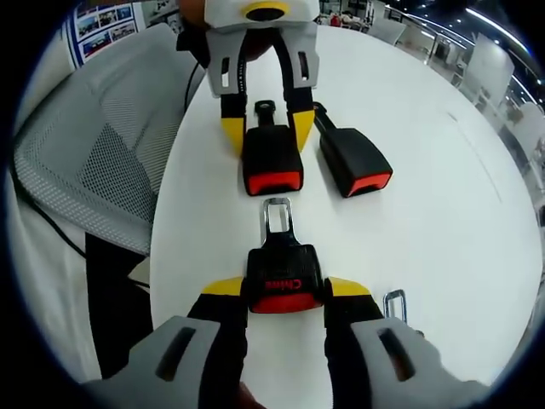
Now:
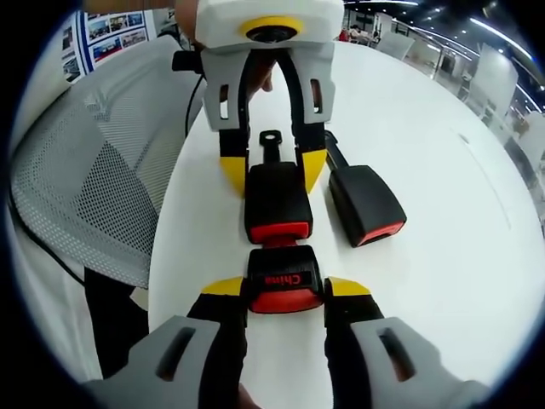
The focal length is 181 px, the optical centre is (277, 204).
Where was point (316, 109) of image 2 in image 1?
[304, 77]
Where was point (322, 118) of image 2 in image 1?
[309, 83]
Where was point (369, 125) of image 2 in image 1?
[358, 100]
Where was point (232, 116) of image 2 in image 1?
[232, 83]
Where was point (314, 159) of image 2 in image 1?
[304, 119]
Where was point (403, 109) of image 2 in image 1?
[392, 88]
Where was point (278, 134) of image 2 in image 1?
[272, 103]
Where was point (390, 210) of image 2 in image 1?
[376, 161]
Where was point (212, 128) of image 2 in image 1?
[214, 94]
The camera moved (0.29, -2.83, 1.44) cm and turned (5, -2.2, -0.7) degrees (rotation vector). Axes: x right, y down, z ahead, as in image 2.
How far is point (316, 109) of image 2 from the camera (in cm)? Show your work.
Same point in image 1: (304, 77)
Lens distortion: too large to triangulate
Depth by eye: about 12.2 cm
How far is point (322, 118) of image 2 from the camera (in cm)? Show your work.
Same point in image 1: (309, 83)
Lens distortion: too large to triangulate
Depth by eye: about 12.4 cm
